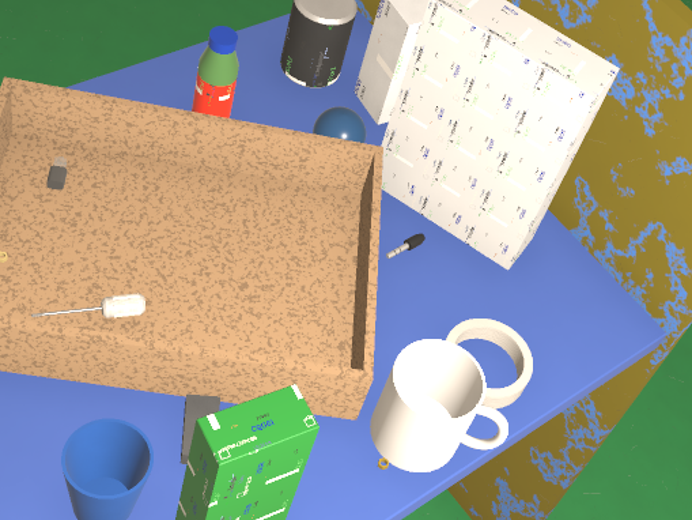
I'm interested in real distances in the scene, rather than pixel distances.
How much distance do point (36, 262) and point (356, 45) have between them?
0.514 m

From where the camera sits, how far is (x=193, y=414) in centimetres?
111.7

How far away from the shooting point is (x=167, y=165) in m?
1.312

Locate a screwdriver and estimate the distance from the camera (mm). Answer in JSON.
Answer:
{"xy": [112, 306], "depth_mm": 1165}

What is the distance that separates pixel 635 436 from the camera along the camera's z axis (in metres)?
1.974

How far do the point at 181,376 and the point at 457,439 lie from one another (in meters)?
0.264

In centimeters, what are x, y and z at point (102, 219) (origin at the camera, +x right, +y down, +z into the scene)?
(-25.1, -4.2, 124.9)

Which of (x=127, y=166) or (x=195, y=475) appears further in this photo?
(x=127, y=166)

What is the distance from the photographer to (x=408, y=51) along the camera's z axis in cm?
133.2

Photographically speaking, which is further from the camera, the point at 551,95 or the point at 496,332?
the point at 496,332

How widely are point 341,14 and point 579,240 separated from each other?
38.0 cm

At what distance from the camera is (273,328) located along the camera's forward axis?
3.968 feet

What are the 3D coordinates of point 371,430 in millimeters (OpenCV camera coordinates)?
(25, 166, 1157)

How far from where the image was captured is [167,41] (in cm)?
231.7

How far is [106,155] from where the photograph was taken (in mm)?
1302

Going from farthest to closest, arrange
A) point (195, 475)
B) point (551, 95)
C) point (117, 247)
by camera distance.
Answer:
point (117, 247), point (551, 95), point (195, 475)

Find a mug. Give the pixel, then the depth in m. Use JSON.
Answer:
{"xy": [435, 394], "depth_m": 1.187}

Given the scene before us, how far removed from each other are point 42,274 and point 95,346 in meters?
0.146

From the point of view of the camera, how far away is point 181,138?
1.288m

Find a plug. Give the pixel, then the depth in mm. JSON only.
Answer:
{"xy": [57, 174], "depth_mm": 1256}

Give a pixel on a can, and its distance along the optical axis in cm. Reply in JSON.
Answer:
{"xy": [317, 34], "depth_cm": 136.3}
